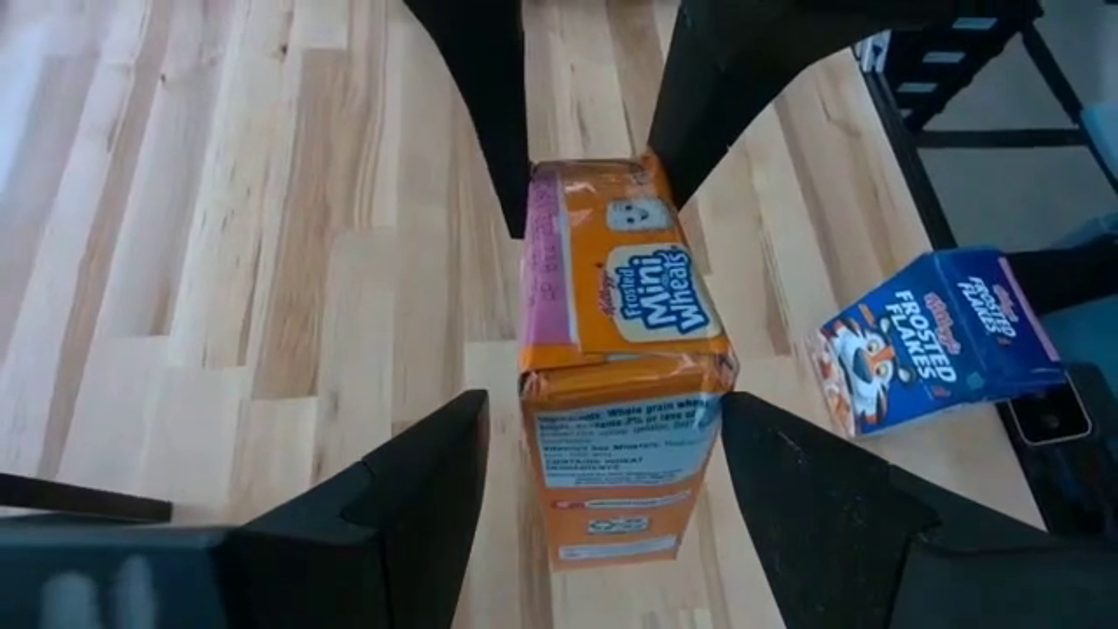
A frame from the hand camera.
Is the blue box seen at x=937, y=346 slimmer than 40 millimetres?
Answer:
No.
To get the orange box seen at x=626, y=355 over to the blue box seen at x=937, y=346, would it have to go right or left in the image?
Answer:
Right.
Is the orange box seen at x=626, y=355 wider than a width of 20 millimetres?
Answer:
Yes.
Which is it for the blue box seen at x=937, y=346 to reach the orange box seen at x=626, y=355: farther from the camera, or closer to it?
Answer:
Closer.
